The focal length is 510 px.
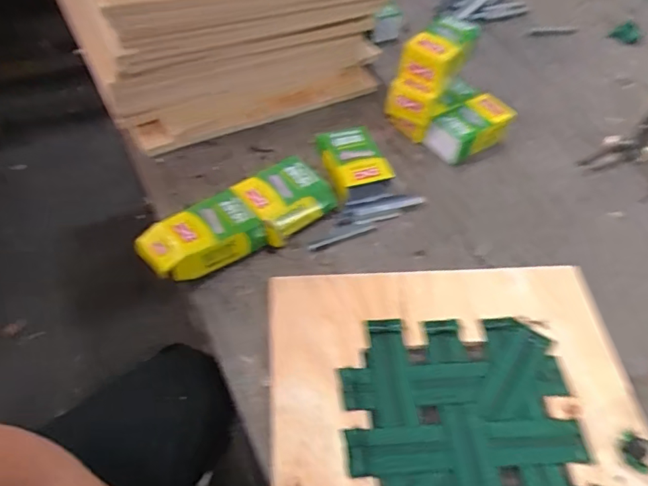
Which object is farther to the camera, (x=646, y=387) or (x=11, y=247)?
(x=11, y=247)

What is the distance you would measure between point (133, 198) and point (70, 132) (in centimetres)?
24.3

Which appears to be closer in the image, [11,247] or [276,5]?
[276,5]

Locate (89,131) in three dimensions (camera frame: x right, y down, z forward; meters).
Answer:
(-0.656, -0.313, 1.423)

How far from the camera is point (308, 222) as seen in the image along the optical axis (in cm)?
68.9

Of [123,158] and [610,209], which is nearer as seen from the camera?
[610,209]

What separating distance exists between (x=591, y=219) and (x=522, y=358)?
28.0 cm

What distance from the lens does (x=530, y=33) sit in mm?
1009

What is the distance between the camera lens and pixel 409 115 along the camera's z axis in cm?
77.2

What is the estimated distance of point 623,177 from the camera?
80.1 cm

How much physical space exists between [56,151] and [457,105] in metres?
1.14

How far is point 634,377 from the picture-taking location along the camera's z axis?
606 mm

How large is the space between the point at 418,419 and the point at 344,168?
0.35m

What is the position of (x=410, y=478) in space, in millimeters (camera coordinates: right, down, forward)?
(85, 232, 499)

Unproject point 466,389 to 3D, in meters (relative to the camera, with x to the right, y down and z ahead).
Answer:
(0.157, 0.161, 0.559)

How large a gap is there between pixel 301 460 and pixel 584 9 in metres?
1.12

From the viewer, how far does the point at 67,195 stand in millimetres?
1429

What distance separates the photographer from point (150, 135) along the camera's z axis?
758 mm

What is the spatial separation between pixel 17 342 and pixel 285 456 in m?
0.86

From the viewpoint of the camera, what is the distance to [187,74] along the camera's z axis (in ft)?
2.35

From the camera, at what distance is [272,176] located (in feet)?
2.28

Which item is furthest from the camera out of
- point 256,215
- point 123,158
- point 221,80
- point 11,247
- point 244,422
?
point 123,158

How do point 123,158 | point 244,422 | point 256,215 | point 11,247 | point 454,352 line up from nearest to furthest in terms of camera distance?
point 244,422 < point 454,352 < point 256,215 < point 11,247 < point 123,158
